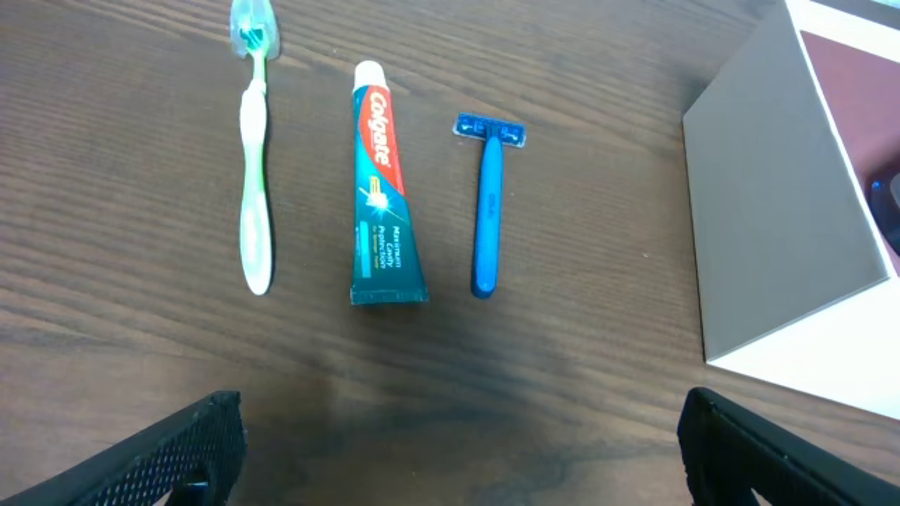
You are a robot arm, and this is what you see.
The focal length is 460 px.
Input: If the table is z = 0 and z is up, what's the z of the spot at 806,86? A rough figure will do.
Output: about 9 centimetres
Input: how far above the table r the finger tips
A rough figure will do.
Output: about 9 centimetres
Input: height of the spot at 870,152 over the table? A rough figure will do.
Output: about 2 centimetres
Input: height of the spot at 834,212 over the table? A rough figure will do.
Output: about 9 centimetres
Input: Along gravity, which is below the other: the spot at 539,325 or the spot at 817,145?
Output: the spot at 539,325
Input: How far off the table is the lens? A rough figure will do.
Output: about 19 centimetres
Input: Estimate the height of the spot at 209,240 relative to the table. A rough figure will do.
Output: about 0 centimetres
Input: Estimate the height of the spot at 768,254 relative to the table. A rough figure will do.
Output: about 5 centimetres
